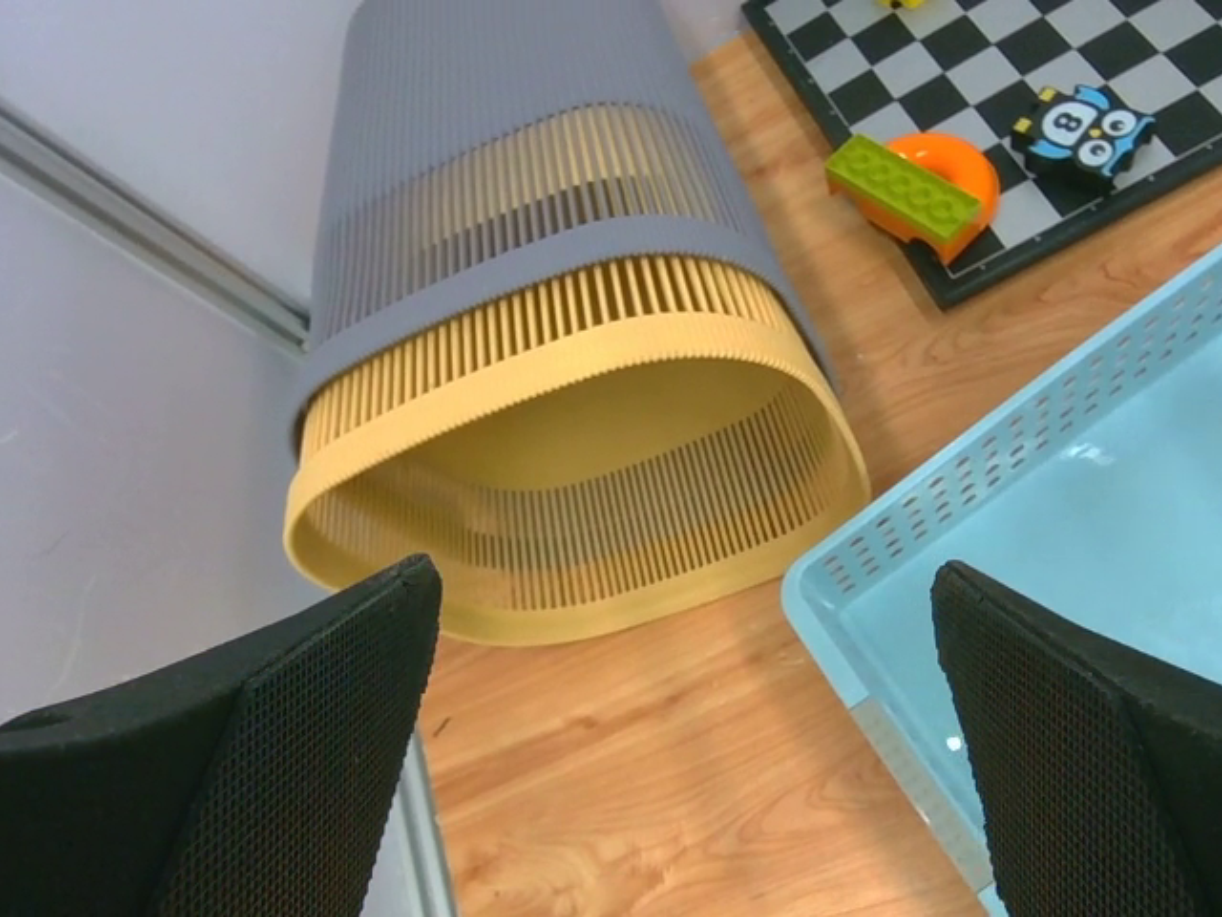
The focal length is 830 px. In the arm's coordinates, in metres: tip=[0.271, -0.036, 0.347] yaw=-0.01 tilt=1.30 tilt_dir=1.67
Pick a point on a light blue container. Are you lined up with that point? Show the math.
Light blue container: at (1215, 488)
Where the gripper would land if lowered straight down: (868, 715)
Error right in the picture ~ 0.165 m
Error up in the picture ~ 0.116 m
Picture right, in the arm's axes = (cos(yaw), sin(yaw)) = (cos(-0.01), sin(-0.01)) = (1.000, -0.010)
Picture up, in the arm's axes = (-sin(yaw), cos(yaw)) = (0.010, 1.000)
Move = error right * picture right + error up * picture up = 0.165 * (1.000, -0.010) + 0.116 * (0.010, 1.000) = (0.166, 0.114) m
Goal = tip + move = (0.271, -0.036) + (0.166, 0.114) = (0.437, 0.078) m
Length of the move = sqrt(0.166**2 + 0.114**2) = 0.201 m
Lined up (within 0.02 m)? 0.201 >= 0.02, so no
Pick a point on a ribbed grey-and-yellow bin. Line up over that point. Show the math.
Ribbed grey-and-yellow bin: at (573, 430)
Where the gripper would land if lowered straight down: (868, 715)
Error right in the picture ~ -0.193 m
Error up in the picture ~ 0.195 m
Picture right, in the arm's axes = (cos(yaw), sin(yaw)) = (cos(-0.01), sin(-0.01)) = (1.000, -0.010)
Picture up, in the arm's axes = (-sin(yaw), cos(yaw)) = (0.010, 1.000)
Move = error right * picture right + error up * picture up = -0.193 * (1.000, -0.010) + 0.195 * (0.010, 1.000) = (-0.191, 0.197) m
Goal = tip + move = (0.271, -0.036) + (-0.191, 0.197) = (0.080, 0.161) m
Length of the move = sqrt((-0.191)**2 + 0.197**2) = 0.274 m
Lined up before moving (within 0.02 m)? 0.274 >= 0.02, so no
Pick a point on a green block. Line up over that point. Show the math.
Green block: at (865, 167)
Where the gripper would land if lowered straight down: (868, 715)
Error right in the picture ~ 0.013 m
Error up in the picture ~ 0.331 m
Picture right, in the arm's axes = (cos(yaw), sin(yaw)) = (cos(-0.01), sin(-0.01)) = (1.000, -0.010)
Picture up, in the arm's axes = (-sin(yaw), cos(yaw)) = (0.010, 1.000)
Move = error right * picture right + error up * picture up = 0.013 * (1.000, -0.010) + 0.331 * (0.010, 1.000) = (0.016, 0.331) m
Goal = tip + move = (0.271, -0.036) + (0.016, 0.331) = (0.287, 0.295) m
Length of the move = sqrt(0.016**2 + 0.331**2) = 0.331 m
Lined up before moving (within 0.02 m)? 0.331 >= 0.02, so no
